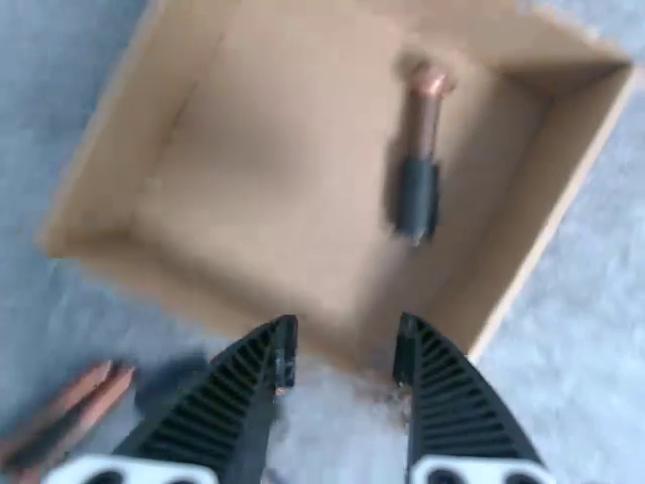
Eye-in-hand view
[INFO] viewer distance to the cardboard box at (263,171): 19.9 centimetres.
